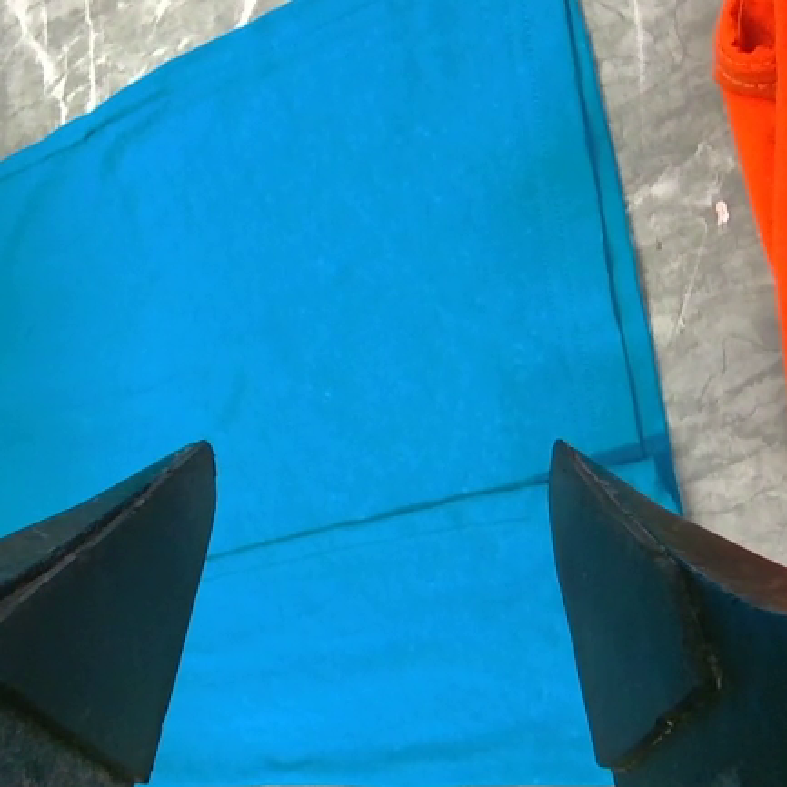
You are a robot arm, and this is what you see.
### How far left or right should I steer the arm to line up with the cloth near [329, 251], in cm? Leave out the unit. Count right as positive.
-2.4

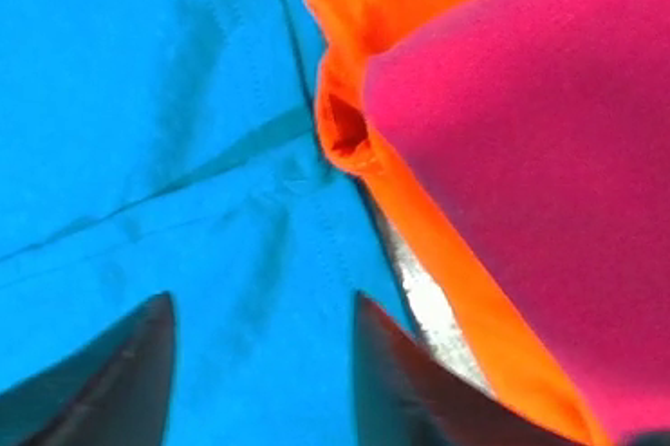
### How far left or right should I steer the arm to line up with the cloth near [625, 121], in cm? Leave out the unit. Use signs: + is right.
6.2

